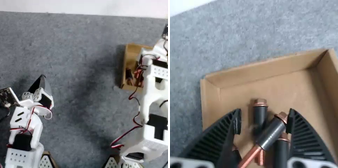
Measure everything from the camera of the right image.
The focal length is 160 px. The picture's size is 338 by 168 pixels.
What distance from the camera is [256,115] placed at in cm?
18.6

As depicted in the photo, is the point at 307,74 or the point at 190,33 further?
the point at 190,33

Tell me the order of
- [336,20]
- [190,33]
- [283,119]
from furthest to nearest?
1. [190,33]
2. [336,20]
3. [283,119]

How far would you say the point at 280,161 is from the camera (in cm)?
16.2

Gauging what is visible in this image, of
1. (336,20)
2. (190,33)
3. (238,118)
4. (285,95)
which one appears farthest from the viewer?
(190,33)

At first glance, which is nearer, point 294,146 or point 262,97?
point 294,146

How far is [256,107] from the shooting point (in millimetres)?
187

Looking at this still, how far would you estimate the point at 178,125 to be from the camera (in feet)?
0.690

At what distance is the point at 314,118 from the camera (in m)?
0.190

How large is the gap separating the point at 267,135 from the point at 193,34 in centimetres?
20.3

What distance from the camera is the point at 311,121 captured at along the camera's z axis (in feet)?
0.620

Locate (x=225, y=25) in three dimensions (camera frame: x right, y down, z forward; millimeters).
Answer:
(-47, -96, 260)

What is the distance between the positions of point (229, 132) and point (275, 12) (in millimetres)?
219

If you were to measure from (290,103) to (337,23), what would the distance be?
0.144m

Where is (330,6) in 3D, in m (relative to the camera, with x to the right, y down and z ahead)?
(0.120, -0.122, 0.248)

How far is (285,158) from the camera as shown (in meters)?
0.164

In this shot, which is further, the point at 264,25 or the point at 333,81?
the point at 264,25

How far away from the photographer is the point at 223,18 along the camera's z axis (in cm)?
26.7

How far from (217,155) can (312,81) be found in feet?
0.528

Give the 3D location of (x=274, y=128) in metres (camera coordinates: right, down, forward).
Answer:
(0.021, 0.047, 0.165)

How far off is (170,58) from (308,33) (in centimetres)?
21.6

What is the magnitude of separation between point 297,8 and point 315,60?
109mm

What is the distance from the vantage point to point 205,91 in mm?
179
